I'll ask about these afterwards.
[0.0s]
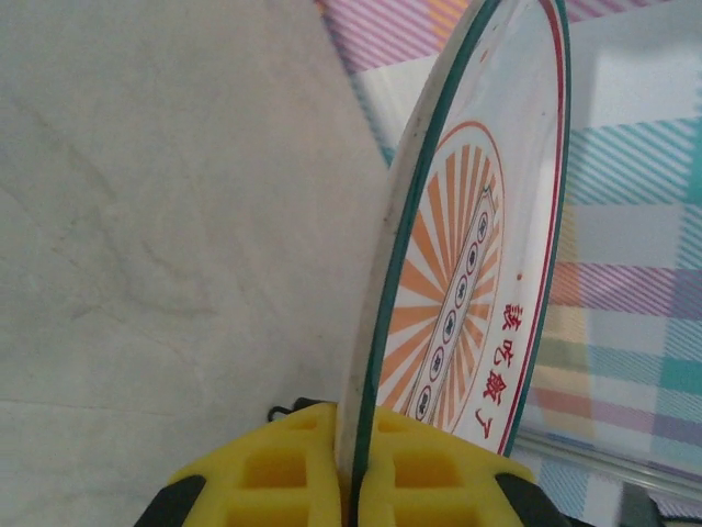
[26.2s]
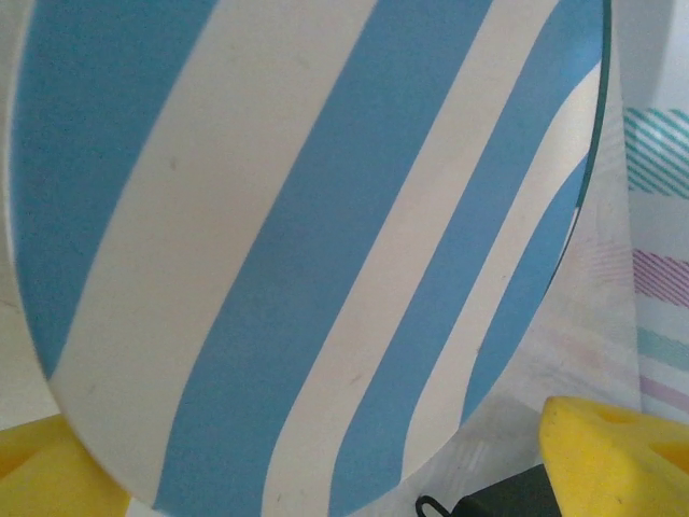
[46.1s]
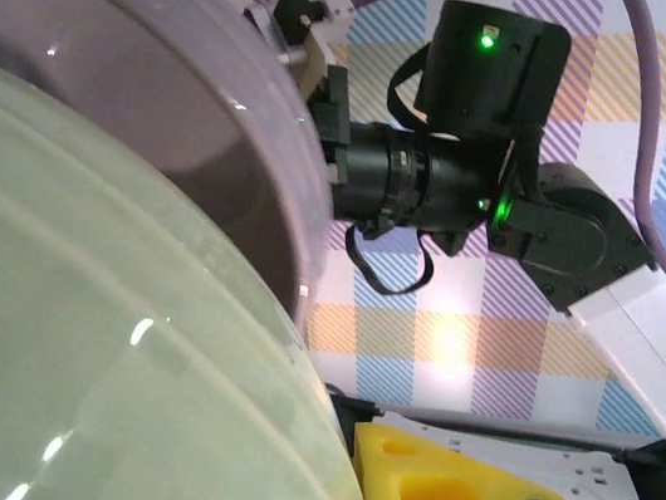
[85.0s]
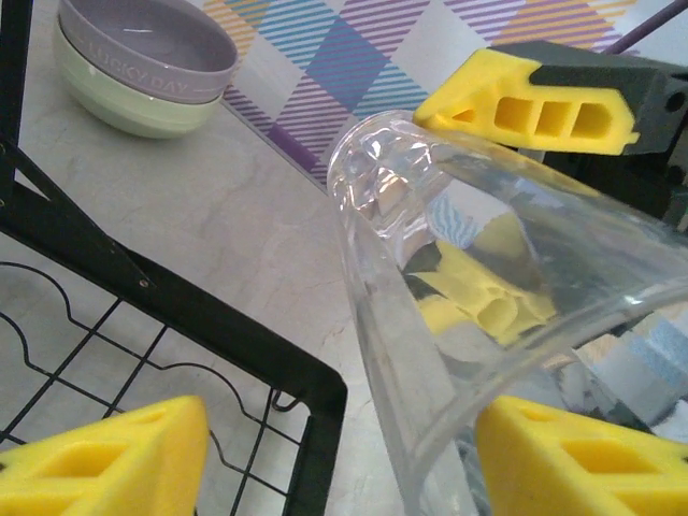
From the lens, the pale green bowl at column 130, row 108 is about 37.6 cm away.
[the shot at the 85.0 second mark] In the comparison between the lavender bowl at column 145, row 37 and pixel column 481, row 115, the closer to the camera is pixel column 481, row 115.
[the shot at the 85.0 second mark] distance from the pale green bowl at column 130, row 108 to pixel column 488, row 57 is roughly 34.4 cm
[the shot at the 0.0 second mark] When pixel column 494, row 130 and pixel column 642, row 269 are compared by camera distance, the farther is pixel column 642, row 269.
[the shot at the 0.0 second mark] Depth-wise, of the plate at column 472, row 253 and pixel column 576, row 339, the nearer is the plate at column 472, row 253.
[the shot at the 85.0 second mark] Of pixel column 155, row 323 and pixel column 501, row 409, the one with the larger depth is pixel column 155, row 323.
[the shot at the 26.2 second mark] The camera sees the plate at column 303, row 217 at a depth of 10.0 cm.
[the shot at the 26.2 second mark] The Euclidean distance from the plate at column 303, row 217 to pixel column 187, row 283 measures 3.1 cm.
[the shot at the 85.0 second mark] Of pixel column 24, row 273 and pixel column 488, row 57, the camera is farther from pixel column 24, row 273.
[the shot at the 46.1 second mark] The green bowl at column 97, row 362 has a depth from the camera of 5.1 cm.
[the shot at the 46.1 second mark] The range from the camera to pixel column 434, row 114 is 27.1 cm.
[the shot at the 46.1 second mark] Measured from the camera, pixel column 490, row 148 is 28.1 cm away.
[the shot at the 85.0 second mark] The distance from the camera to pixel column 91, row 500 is 5.6 cm.
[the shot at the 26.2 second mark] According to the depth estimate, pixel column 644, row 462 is 6.3 cm from the camera.
